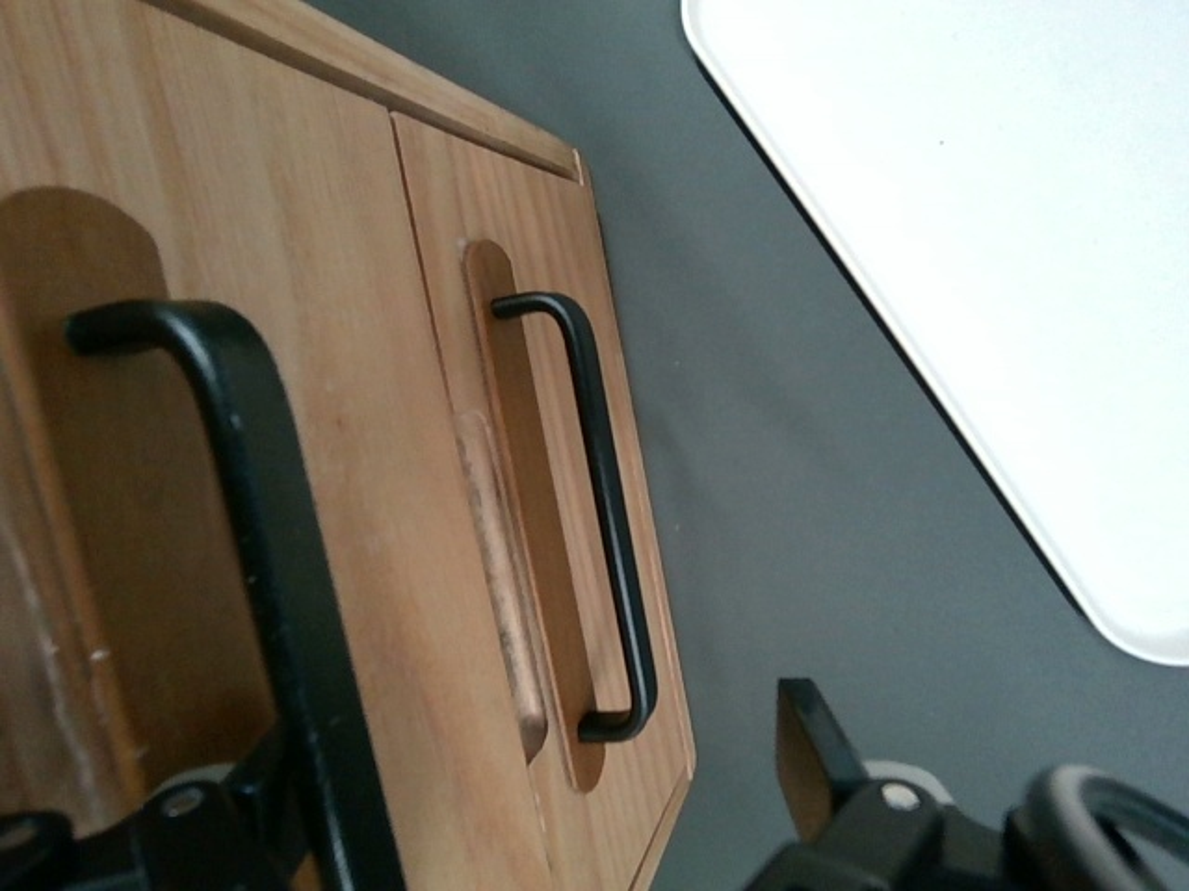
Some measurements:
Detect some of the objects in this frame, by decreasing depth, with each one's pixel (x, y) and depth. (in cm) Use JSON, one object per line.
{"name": "white tray", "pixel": [1006, 182], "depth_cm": 30.1}
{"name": "wooden cabinet", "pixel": [272, 162], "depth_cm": 16.7}

